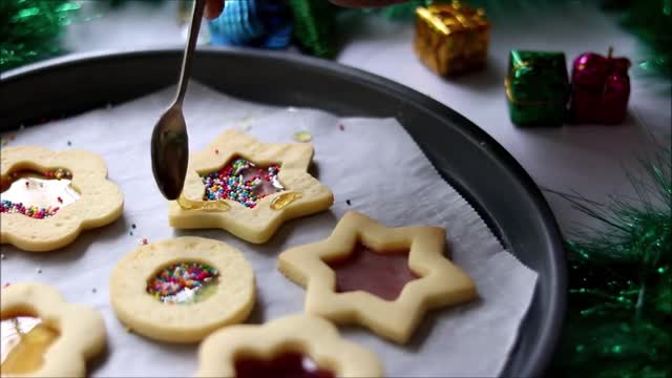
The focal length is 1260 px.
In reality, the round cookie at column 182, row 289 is 5.4 cm wide.
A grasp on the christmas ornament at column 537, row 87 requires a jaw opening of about 2.9 cm.
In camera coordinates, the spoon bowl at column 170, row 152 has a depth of 50.6 cm.
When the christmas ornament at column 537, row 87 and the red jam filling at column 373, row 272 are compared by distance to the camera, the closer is the red jam filling.
